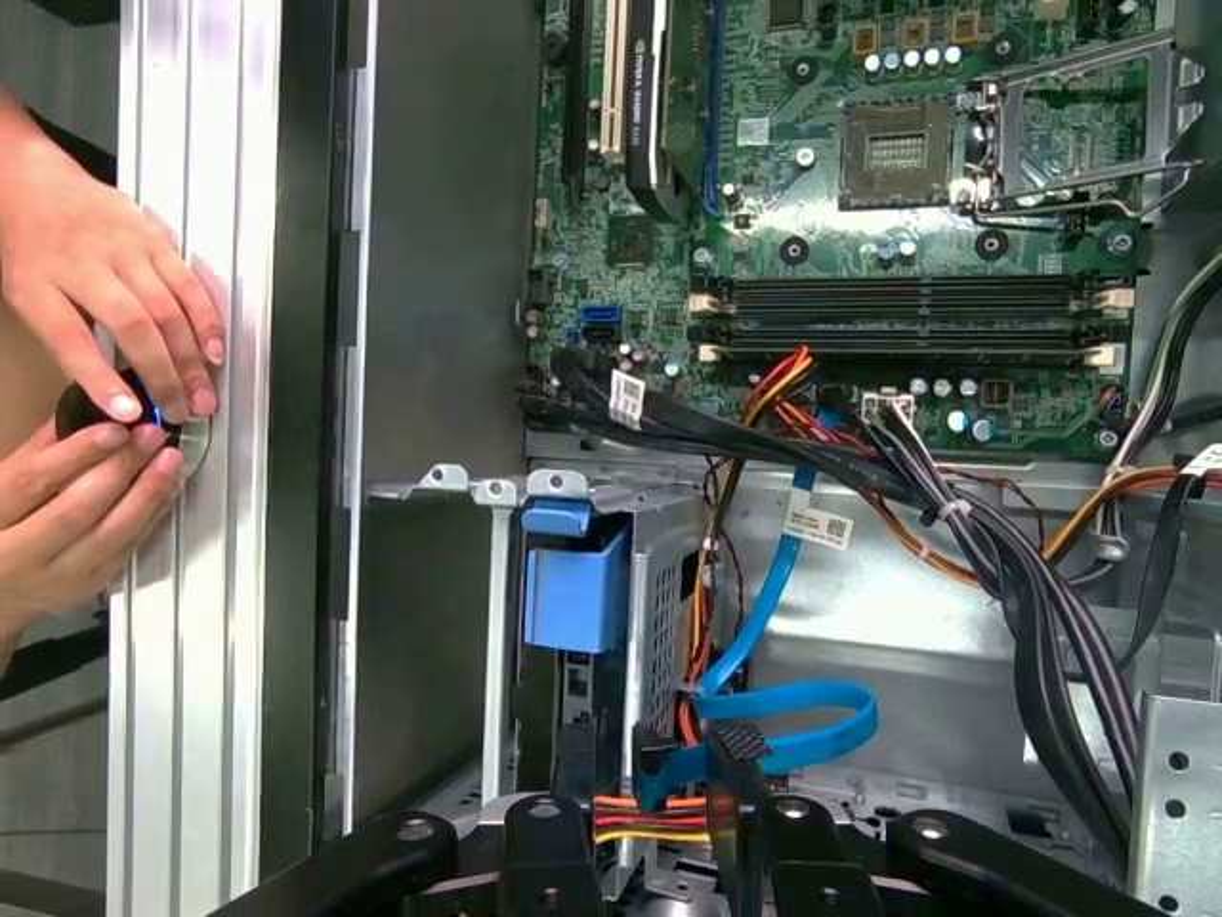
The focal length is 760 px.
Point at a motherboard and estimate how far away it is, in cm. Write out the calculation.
Pixel: (850, 180)
Opposite edges: (535, 201), (1141, 232)
Apparent size = √((1141 - 535)² + (232 - 201)²) = 607 px
Actual size ≈ 24.3 cm
Depth = focal length · actual size / apparent size = 760 · 24.3 / 607 = 30.4 cm
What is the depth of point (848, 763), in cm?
33.1
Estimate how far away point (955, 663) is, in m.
0.314
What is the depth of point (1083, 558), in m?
0.268
